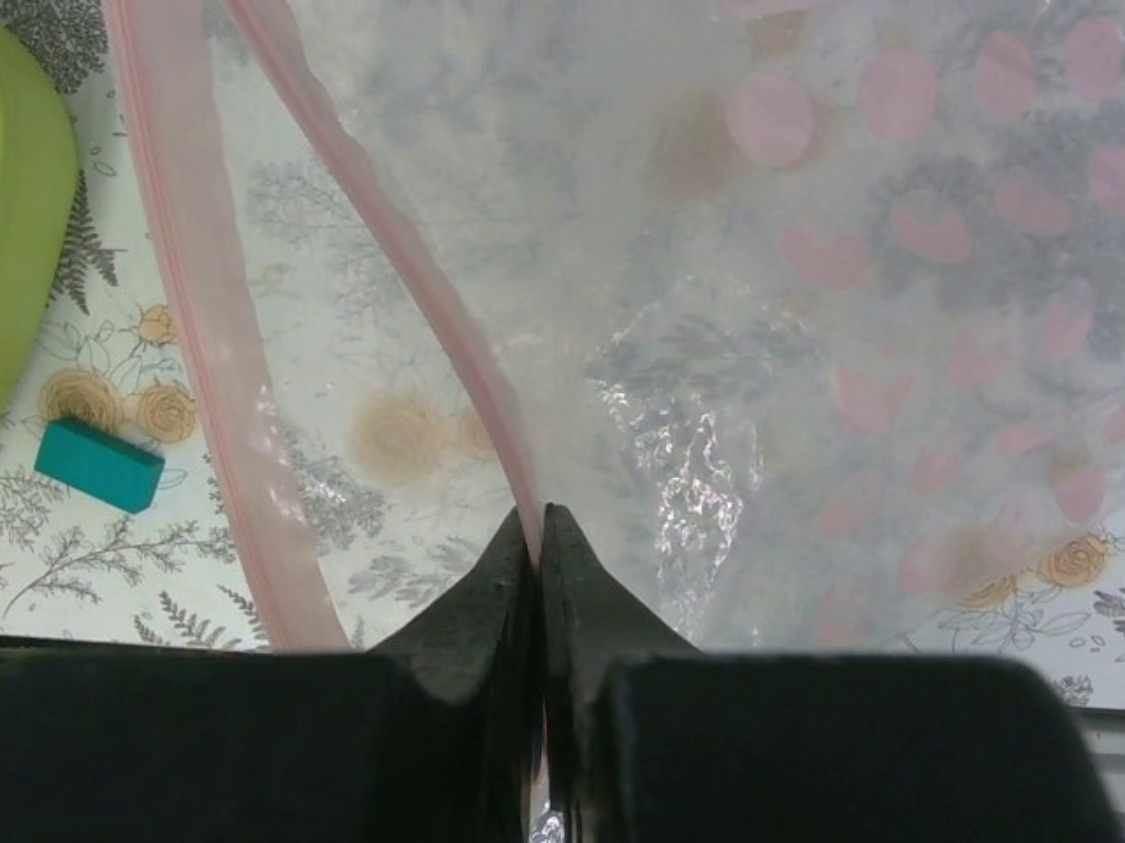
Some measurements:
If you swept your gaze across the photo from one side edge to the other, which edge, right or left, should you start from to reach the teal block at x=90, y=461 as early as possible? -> left
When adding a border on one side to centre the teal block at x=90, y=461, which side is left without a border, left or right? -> right
